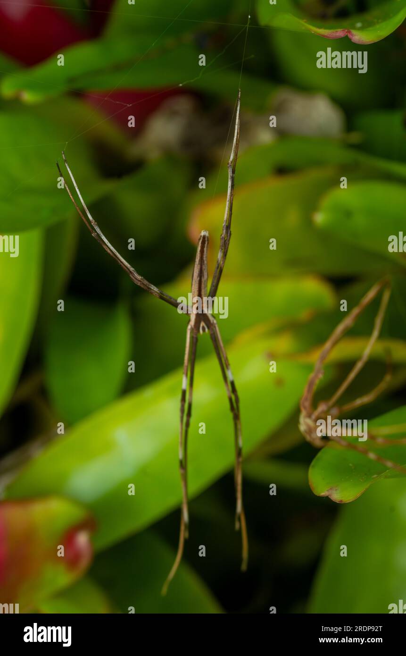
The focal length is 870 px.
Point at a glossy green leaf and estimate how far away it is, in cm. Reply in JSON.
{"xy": [156, 437], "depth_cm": 21.6}
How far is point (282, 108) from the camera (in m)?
0.240
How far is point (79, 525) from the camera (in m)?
0.211
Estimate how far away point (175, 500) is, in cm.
21.7
